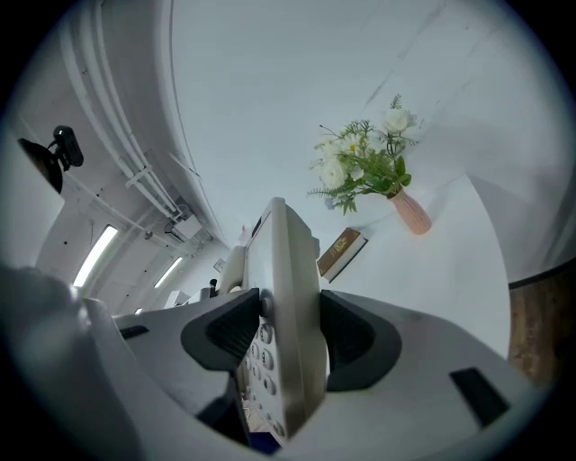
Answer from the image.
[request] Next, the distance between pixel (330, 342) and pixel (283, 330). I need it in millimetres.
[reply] 39
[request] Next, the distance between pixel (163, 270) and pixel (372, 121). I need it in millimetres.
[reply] 5883
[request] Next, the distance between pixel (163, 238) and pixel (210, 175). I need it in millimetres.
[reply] 3196
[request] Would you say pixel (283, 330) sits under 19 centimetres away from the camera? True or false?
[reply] true
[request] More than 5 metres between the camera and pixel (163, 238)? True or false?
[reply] false
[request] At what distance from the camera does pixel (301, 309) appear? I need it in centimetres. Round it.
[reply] 9
